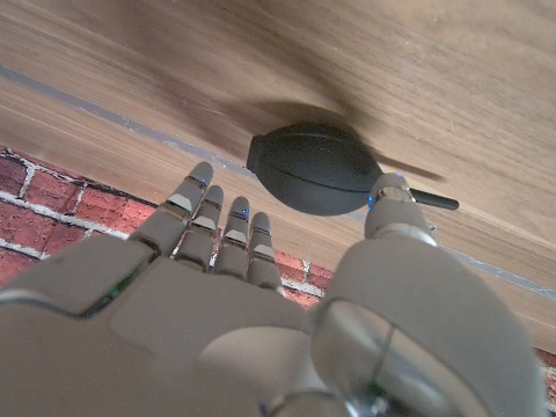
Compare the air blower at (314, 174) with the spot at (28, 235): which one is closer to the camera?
The air blower at (314, 174)
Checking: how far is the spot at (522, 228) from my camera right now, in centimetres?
22.4 centimetres
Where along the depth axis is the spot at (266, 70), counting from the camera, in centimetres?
14.6 centimetres
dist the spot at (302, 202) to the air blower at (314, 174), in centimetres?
1.9 centimetres
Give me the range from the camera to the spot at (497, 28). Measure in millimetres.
107 millimetres
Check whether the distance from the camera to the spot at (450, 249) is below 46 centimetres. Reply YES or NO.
YES
